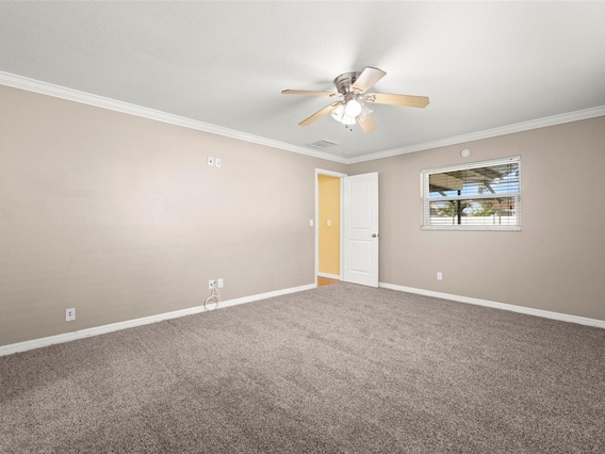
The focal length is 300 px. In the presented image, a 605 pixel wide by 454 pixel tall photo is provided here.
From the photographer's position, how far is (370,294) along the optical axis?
15.7 ft

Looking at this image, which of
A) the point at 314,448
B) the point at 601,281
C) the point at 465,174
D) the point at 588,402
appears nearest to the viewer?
the point at 314,448

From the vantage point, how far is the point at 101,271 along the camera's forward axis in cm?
320

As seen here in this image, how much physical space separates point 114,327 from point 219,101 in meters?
2.66

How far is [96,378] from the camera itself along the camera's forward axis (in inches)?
89.3

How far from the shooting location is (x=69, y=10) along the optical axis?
1887mm

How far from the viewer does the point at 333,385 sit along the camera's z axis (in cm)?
213

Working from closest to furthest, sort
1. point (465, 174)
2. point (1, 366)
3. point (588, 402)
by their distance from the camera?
point (588, 402)
point (1, 366)
point (465, 174)

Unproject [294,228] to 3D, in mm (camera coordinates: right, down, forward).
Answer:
(-130, 26, 5067)

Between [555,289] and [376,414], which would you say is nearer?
[376,414]

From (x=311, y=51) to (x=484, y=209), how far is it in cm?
336

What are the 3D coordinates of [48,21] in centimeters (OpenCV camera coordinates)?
(-165, -133, 200)

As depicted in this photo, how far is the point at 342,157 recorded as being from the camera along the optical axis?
18.9 ft

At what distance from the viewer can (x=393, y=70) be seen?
8.23 ft

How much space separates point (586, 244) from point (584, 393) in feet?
7.09

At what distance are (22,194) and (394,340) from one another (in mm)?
3704

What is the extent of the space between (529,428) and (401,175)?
4010 mm

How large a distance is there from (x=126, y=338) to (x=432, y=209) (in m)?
4.42

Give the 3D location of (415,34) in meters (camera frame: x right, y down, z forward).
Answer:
(0.77, -1.31, 2.03)

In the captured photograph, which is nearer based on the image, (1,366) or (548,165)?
(1,366)

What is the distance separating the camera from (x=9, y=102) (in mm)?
2735

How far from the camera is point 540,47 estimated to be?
2.16 m

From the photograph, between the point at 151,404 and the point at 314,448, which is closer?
the point at 314,448
